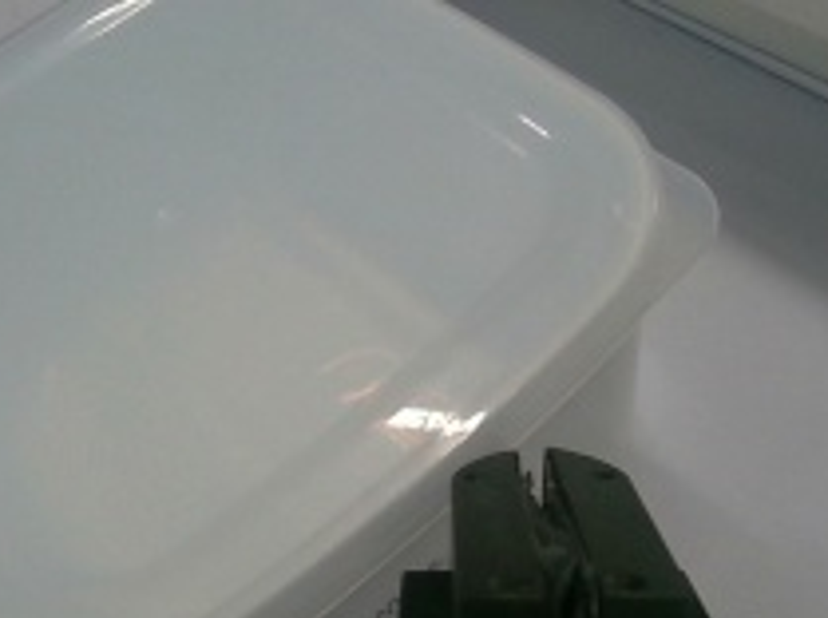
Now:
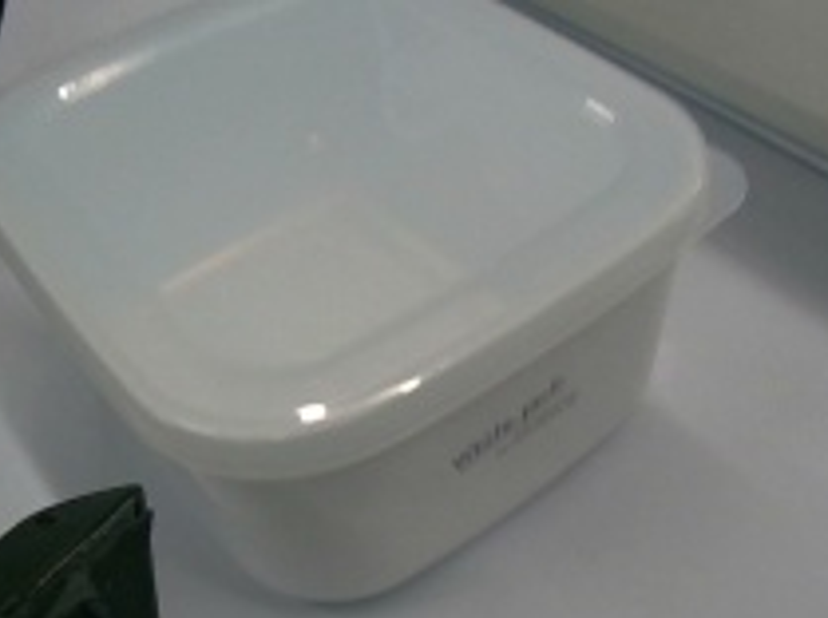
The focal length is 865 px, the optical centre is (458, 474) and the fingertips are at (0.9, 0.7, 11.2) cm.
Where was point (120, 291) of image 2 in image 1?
out of view
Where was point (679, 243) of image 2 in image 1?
[639, 313]
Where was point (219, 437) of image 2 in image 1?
out of view
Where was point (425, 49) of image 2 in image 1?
[303, 70]
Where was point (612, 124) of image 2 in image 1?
[541, 150]
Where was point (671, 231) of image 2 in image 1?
[622, 301]
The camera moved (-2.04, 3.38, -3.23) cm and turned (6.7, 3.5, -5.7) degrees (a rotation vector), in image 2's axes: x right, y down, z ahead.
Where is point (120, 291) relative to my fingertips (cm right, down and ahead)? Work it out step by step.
In image 1: out of view, so can't triangulate
Depth by eye ≈ 13.5 cm
Right of the camera = (x - centre x) * depth / focal length = (120 - 458) * 13.5 / 865 = -5.3 cm
Down from the camera = (y - centre y) * depth / focal length = (291 - 474) * 13.5 / 865 = -2.9 cm
Offset = (right, down, depth) - fingertips = (-5.3, -2.9, 13.5) - (0.9, 0.7, 11.2) = (-6.2, -3.6, 2.3) cm
Would the fingertips close on that exact spot? no
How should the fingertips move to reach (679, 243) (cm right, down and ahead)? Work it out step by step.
In image 1: (639, 313)
Lens distortion: small
With the camera's turn undone = (639, 313) rotated by (-6.7, -3.5, 5.7) degrees = (592, 433)
Parallax in y = 433 - 243 = 190 px
Pixels from centre = 433 - 474 = -41 px
Depth = (focal length * move down - pixels from centre * move ahead) / parallax = (865 * 3.38 - (-41) * (-3.23)) / 190 = (2923.7 - 132.43) / 190 = 2791.27 / 190 = 14.7 cm
Right of the camera = (x - centre x) * depth / focal length = (679 - 458) * 14.7 / 865 = 3.8 cm
Down from the camera = (y - centre y) * depth / focal length = (243 - 474) * 14.7 / 865 = -3.9 cm
Offset = (right, down, depth) - fingertips = (3.8, -3.9, 14.7) - (0.9, 0.7, 11.2) = (2.9, -4.6, 3.5) cm
Would the fingertips close on that exact spot? no
